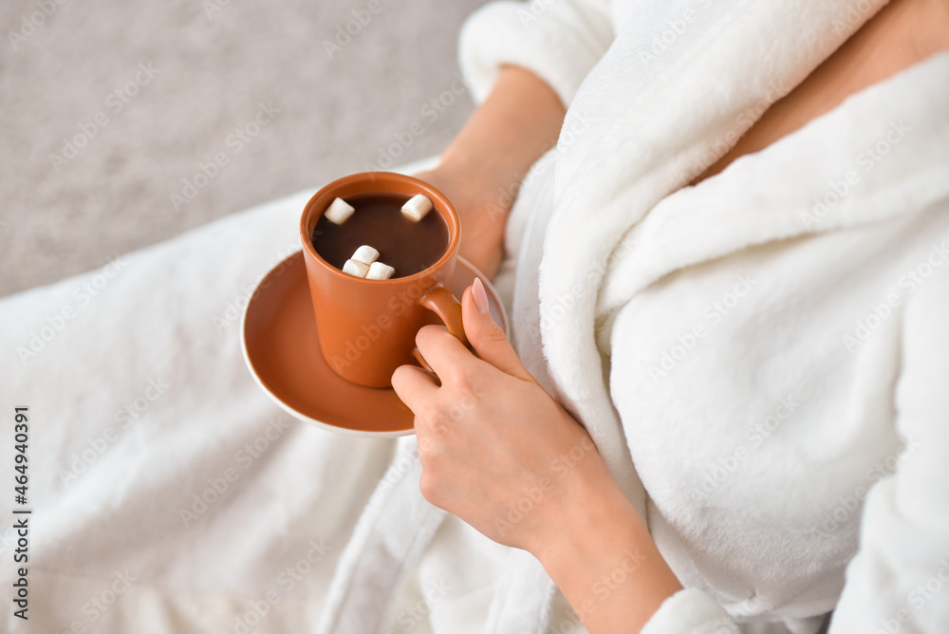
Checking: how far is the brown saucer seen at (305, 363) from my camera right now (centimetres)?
55.3

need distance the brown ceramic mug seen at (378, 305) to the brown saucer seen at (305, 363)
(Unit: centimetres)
9.1

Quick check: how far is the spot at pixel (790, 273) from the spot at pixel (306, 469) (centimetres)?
28.4

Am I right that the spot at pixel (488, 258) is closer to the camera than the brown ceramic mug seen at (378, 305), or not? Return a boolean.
False

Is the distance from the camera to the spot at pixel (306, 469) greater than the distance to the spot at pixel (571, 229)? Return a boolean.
True

